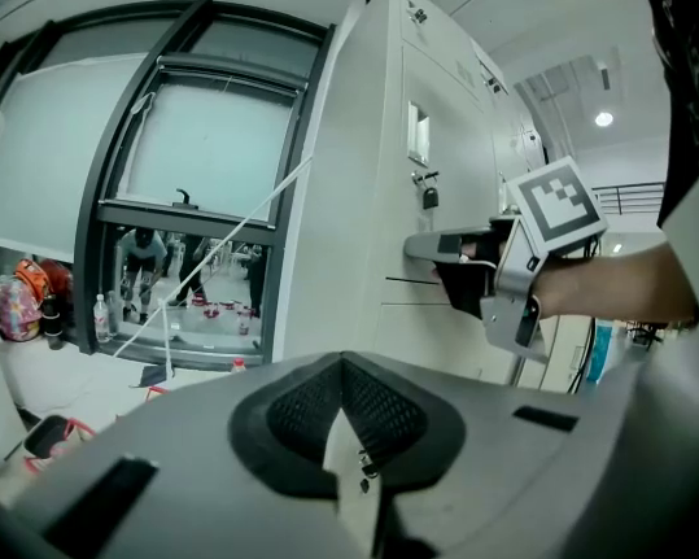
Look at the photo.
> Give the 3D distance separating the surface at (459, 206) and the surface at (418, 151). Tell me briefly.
They're about 120 mm apart.
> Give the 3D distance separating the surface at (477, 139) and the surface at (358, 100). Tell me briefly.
They're about 264 mm apart.
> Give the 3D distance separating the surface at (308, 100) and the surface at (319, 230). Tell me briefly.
They're about 902 mm apart.
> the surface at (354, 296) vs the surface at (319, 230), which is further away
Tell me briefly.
The more distant is the surface at (319, 230).
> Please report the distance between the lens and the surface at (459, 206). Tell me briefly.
It's 292 mm away.
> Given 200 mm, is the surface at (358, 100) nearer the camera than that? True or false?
false
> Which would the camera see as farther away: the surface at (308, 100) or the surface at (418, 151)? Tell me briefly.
The surface at (308, 100) lies farther out.
